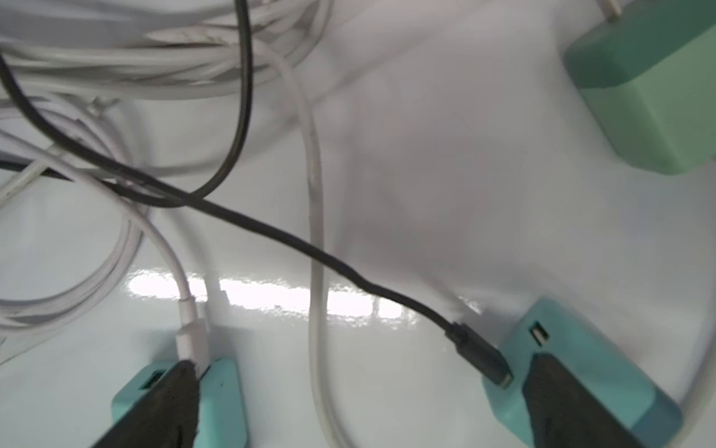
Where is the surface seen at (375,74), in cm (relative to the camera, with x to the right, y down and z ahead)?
(0.6, -5.1, 13.3)

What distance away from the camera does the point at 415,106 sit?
136mm

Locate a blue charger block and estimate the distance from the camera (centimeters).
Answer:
(581,339), 13.4 centimeters

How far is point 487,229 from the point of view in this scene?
0.479 ft

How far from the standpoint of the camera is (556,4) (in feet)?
0.410

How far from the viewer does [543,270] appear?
5.86 inches

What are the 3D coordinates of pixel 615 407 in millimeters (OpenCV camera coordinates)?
(82, 53, 130)

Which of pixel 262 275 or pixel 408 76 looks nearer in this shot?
pixel 408 76

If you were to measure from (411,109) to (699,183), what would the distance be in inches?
4.20

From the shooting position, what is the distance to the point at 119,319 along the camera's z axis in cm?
16.3

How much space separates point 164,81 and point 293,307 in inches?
3.65

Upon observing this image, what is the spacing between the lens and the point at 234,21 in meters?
0.118

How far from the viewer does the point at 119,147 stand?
139mm

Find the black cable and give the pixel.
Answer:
(294,242)

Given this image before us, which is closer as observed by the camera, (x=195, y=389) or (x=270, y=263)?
(x=195, y=389)

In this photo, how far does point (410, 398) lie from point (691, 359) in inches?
4.24

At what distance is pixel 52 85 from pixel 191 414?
0.107 meters

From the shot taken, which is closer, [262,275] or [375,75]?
[375,75]

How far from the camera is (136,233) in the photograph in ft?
0.493
